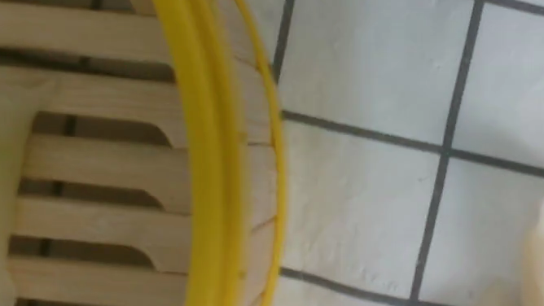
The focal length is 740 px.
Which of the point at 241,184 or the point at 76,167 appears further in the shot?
the point at 76,167

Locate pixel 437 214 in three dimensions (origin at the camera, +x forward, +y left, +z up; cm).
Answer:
(18.7, -4.3, -1.6)

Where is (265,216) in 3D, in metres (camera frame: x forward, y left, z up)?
(0.164, 0.001, -0.014)

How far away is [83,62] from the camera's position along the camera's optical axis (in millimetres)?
168

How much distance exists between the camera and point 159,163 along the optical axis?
0.540ft

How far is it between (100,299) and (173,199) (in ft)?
0.088

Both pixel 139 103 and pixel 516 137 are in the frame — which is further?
pixel 516 137

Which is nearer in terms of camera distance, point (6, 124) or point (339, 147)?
point (6, 124)

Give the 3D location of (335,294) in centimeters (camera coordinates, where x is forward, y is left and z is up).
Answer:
(19.2, -1.6, -3.7)

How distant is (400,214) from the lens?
18.9 centimetres

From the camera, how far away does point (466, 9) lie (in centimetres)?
18.5

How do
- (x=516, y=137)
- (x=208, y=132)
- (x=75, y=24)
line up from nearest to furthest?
1. (x=208, y=132)
2. (x=75, y=24)
3. (x=516, y=137)

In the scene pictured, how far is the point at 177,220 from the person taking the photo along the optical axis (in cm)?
16.3

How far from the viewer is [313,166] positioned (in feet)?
0.630

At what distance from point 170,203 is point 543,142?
0.094 m

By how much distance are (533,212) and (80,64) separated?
0.376 ft

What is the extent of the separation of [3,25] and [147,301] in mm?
66

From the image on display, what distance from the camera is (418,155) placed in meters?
0.188

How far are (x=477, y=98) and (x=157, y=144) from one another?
8.0 cm

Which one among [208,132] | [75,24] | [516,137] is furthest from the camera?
[516,137]

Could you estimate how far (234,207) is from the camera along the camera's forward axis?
132 millimetres

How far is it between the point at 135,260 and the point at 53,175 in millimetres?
26

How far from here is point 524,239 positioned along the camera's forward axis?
18.4 centimetres
